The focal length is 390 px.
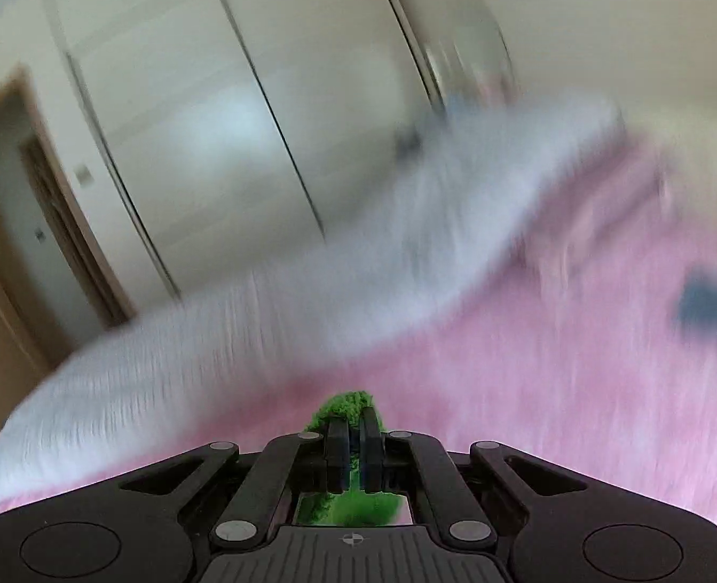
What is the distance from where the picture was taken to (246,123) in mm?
1946

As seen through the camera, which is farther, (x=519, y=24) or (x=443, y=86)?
(x=443, y=86)

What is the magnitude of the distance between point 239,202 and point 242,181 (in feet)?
0.386

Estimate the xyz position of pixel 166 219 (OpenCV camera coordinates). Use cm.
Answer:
(-106.8, -41.5, 202.7)

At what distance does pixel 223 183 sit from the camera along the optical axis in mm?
2032

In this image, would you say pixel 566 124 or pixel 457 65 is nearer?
pixel 566 124

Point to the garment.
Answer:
[348, 410]

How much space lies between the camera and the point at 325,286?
0.823 m

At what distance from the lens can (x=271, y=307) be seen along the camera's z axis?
0.825 m

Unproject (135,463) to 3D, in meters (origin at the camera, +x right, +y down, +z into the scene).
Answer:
(-0.473, 0.356, 0.689)

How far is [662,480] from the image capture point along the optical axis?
0.952ft

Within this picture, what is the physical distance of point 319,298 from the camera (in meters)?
0.787

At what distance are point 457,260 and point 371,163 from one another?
1.576 metres

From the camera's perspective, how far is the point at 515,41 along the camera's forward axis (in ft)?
4.661

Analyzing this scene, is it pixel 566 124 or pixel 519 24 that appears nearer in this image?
pixel 566 124

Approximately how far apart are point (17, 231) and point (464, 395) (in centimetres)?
287.5

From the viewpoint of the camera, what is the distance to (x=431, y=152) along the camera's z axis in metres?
1.143

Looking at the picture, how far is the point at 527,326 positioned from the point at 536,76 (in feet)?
4.483
